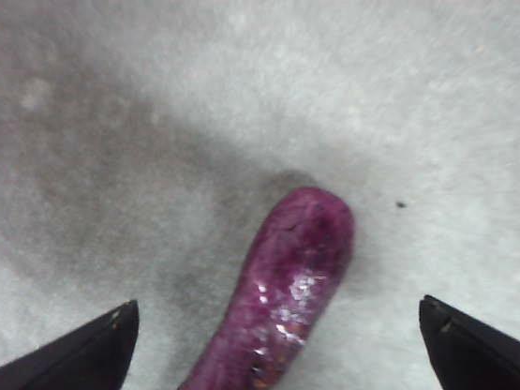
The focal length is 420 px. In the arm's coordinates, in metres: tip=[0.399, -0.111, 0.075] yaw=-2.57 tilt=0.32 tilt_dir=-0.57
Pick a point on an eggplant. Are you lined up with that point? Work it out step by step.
Eggplant: at (274, 320)
Going straight down, the gripper lands at: (290, 292)
Gap right in the picture: about -0.006 m
Gap up in the picture: about -0.010 m
Picture right, in the arm's axes = (cos(yaw), sin(yaw)) = (cos(-2.57), sin(-2.57)) = (-0.841, -0.541)
Picture up, in the arm's axes = (-sin(yaw), cos(yaw)) = (0.541, -0.841)
Move = gap right * picture right + gap up * picture up = -0.006 * (-0.841, -0.541) + (-0.010) * (0.541, -0.841) = (0.000, 0.012) m
Goal = tip + move = (0.399, -0.111) + (0.000, 0.012) = (0.399, -0.099) m
Length of the move = sqrt(0.000^2 + 0.012^2) = 0.012 m
Lined up (within 0.02 m)? 0.012 < 0.02, so yes
